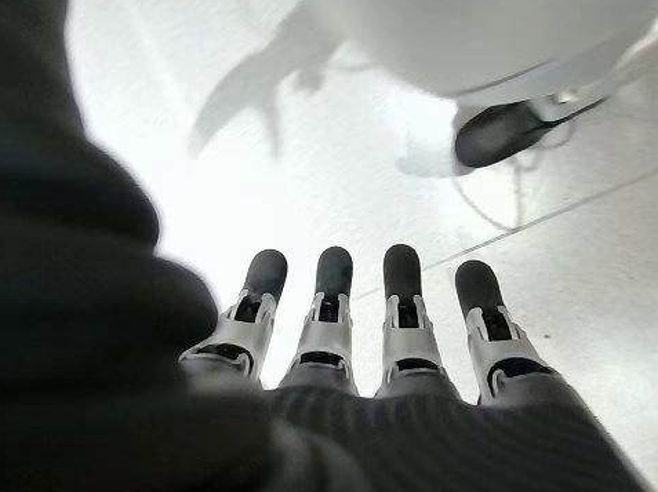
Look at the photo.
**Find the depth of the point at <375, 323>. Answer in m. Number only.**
0.670

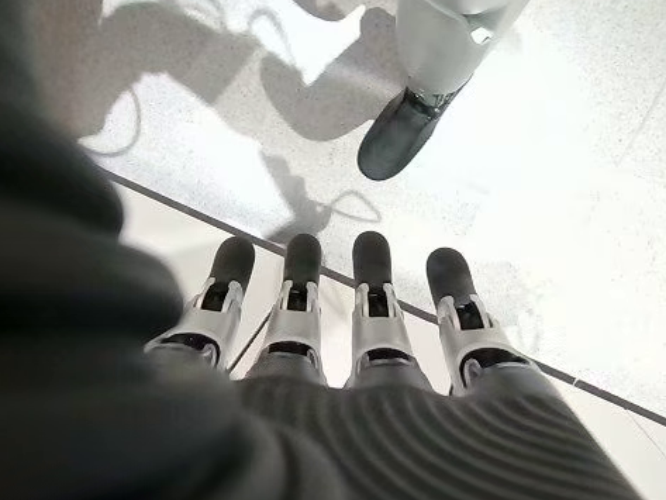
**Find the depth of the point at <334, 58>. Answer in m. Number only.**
0.540

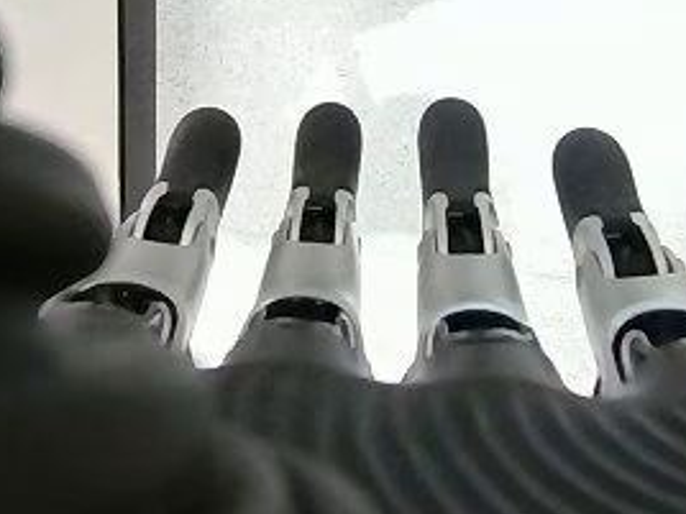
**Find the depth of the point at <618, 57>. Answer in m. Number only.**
0.531

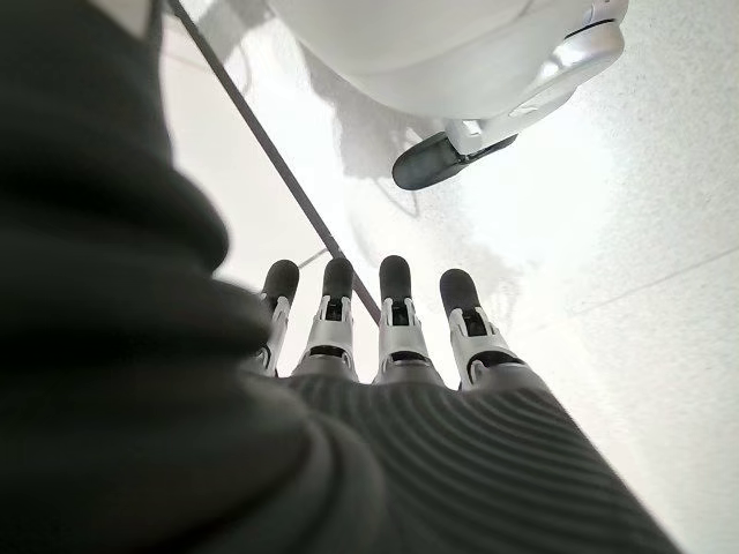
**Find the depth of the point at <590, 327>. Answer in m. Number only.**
0.559

